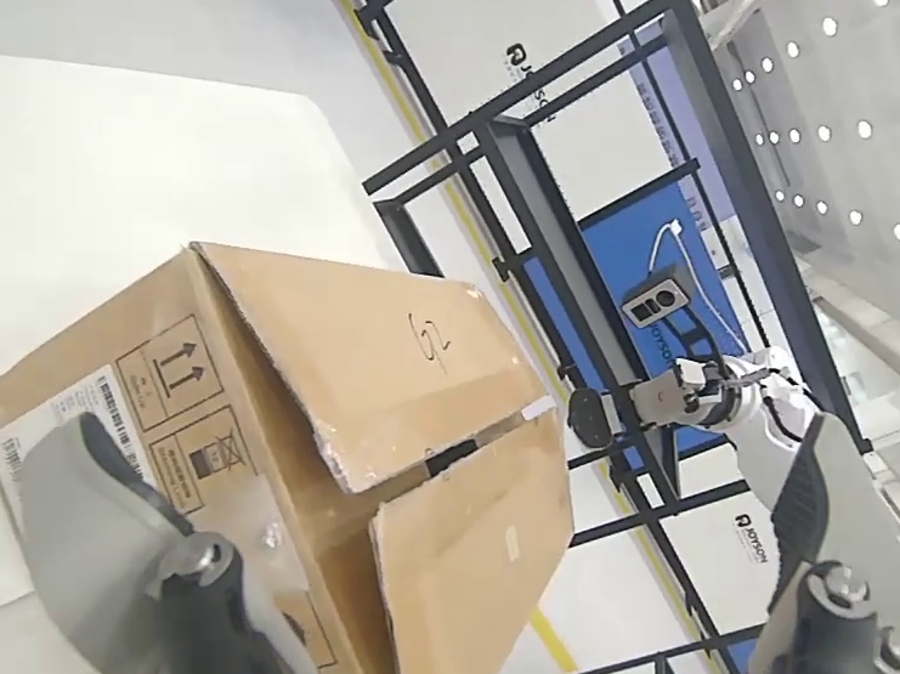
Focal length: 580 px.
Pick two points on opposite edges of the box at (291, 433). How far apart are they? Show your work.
Physical size ≈ 29.6 cm
Endpoints: (93, 312), (544, 587)
Apparent size = √((544 - 93)² + (587 - 312)²) = 528 px
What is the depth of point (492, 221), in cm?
318.1
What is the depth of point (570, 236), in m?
1.165
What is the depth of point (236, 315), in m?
0.229
